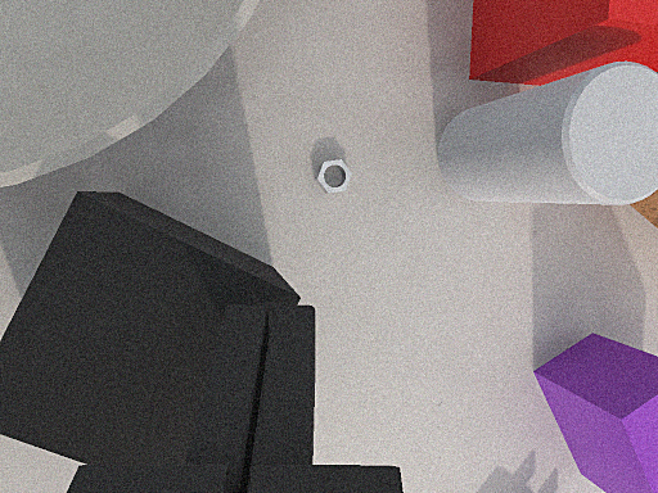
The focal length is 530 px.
[request] How far does the hand have to reach forward to get level with the cylinder? Answer in centimetres.
[reply] 2.8
[request] To get my fingers lined up with the block at pixel 122,333, which way and how far do I move sideways? Answer in centimetres.
[reply] left by 3.2
[request] How far does the hand have to reach forward to get level with the block at pixel 607,411? Answer in centimetres.
[reply] 2.8
